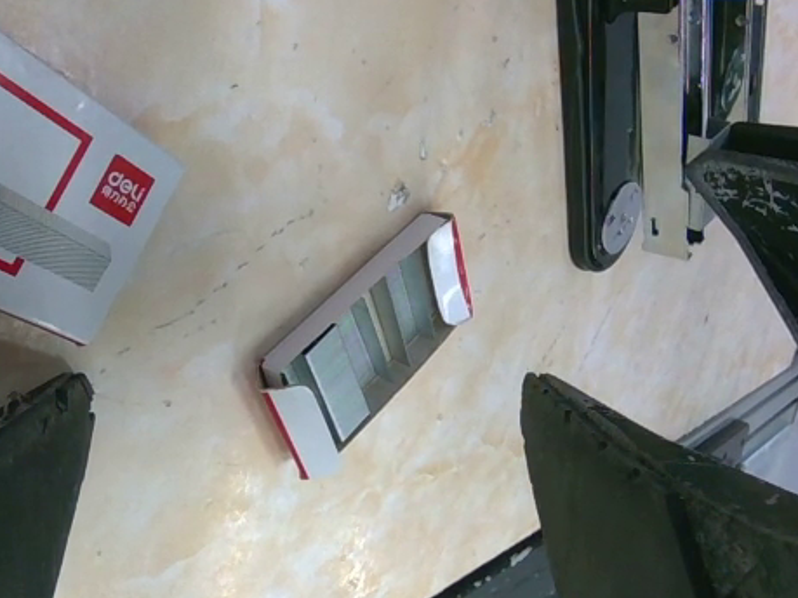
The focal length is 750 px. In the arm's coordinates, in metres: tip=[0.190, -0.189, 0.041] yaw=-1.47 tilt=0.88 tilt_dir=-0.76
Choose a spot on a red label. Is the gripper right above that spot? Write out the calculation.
Red label: pixel (124, 188)
Where the gripper would land: (203, 344)
Gap right in the picture ≈ -0.025 m
Gap up in the picture ≈ 0.042 m
Picture right, in the arm's axes = (cos(yaw), sin(yaw)) = (cos(-1.47), sin(-1.47)) = (0.101, -0.995)
Picture up, in the arm's axes = (-sin(yaw), cos(yaw)) = (0.995, 0.101)
Move = gap right · picture right + gap up · picture up = -0.025 · (0.101, -0.995) + 0.042 · (0.995, 0.101) = (0.039, 0.029) m
New position = tip + move = (0.190, -0.189) + (0.039, 0.029) = (0.229, -0.160) m
Length of the move = √(0.039² + 0.029²) = 0.049 m
Lined up (within 0.02 m)? 0.049 ≥ 0.02, so no
